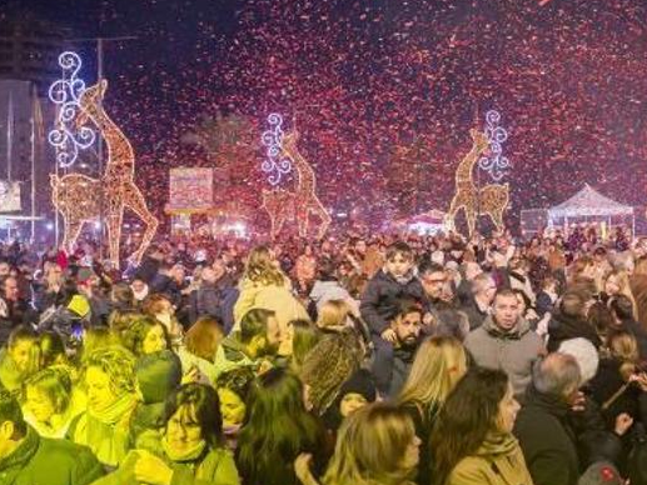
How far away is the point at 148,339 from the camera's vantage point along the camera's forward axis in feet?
23.7

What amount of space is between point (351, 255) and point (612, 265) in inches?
238

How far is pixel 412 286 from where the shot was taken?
933 cm

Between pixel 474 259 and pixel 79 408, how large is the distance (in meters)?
13.1

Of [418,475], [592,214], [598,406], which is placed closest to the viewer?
[418,475]

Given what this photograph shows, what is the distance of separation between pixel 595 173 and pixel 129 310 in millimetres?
73330

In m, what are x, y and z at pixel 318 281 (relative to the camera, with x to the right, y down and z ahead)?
(-0.06, 0.51, 12.71)

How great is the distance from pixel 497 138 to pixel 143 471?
132 ft

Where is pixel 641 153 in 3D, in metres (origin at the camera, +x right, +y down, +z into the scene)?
(25.25, -7.11, 77.09)

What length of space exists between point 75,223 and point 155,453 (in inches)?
883

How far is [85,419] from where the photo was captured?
215 inches

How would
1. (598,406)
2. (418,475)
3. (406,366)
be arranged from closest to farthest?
(418,475) → (598,406) → (406,366)

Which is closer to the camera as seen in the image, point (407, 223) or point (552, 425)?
point (552, 425)

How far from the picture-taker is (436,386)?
199 inches

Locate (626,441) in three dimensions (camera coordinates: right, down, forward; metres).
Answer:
(1.74, 1.15, 5.56)

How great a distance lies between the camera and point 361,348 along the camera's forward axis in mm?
6209

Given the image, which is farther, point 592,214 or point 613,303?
point 592,214

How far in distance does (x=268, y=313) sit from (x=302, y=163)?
35107mm

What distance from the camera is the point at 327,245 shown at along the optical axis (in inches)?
1148

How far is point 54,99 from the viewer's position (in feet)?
79.4

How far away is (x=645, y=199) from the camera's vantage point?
76.6 metres

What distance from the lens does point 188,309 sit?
13.5m

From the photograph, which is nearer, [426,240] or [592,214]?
[426,240]
